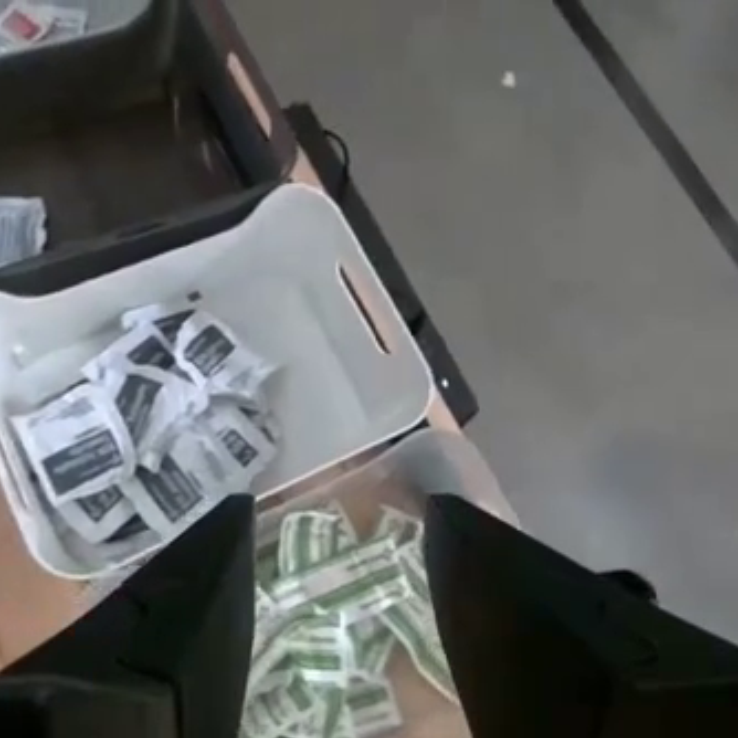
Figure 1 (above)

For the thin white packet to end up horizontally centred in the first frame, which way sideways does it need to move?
right
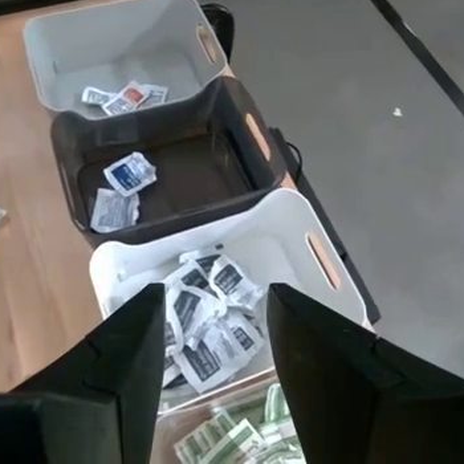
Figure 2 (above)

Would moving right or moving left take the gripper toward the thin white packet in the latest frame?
left
